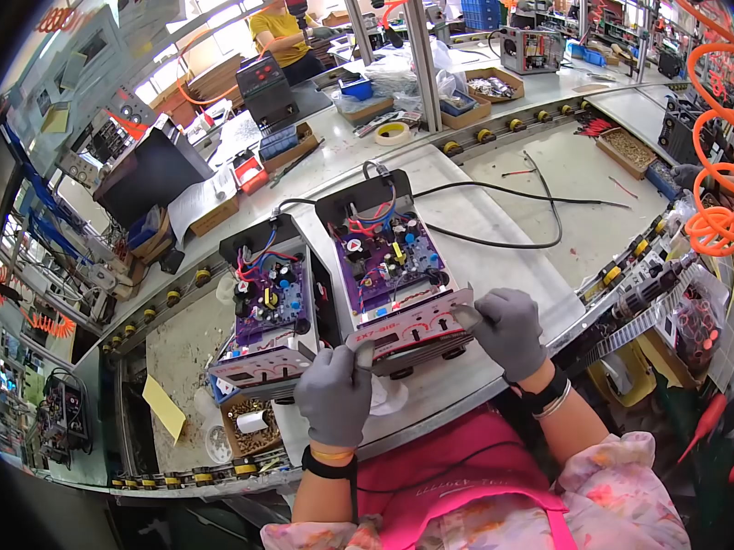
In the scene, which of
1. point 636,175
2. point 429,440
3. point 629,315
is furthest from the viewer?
point 636,175

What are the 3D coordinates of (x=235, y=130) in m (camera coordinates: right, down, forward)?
(-0.710, -0.755, 1.233)

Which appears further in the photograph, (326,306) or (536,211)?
(536,211)

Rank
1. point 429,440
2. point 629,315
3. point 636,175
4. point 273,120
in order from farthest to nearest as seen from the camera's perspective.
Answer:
point 273,120, point 636,175, point 429,440, point 629,315

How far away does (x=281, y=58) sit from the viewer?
120.5 centimetres

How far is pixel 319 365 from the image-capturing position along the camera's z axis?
289mm

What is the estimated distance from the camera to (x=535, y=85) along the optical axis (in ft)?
2.69

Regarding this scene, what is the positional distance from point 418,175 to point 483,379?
51.6cm

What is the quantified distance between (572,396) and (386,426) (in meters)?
0.28

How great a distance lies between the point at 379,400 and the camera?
1.167 feet

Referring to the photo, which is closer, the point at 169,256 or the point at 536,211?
the point at 536,211

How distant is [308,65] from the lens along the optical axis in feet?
4.65

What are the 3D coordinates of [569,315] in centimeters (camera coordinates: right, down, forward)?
(36.7, 7.7, 41.3)

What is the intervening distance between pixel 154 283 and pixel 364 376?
88.3 cm

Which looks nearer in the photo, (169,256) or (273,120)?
(169,256)

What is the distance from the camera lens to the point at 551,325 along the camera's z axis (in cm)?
41.9

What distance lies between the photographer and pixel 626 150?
0.61m

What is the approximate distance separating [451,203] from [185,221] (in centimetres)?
79.9

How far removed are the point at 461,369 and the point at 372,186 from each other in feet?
1.07

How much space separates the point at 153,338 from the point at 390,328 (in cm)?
89.2

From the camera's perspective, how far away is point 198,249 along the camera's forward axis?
77.1 centimetres

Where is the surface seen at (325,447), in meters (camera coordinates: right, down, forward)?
(-0.050, 0.194, 0.272)

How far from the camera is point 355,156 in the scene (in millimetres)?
784
